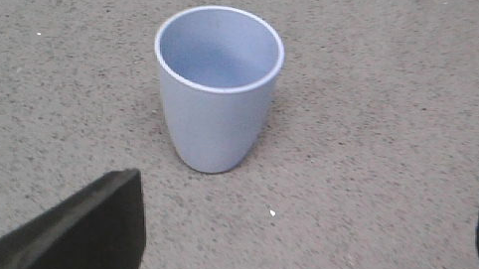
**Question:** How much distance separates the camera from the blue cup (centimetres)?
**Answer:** 35

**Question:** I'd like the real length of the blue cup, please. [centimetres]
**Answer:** 12

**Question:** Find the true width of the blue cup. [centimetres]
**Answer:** 7

